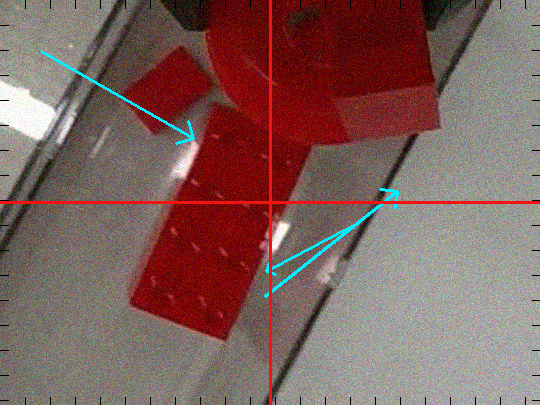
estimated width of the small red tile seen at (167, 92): 0.017 m
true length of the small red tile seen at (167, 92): 0.024 m
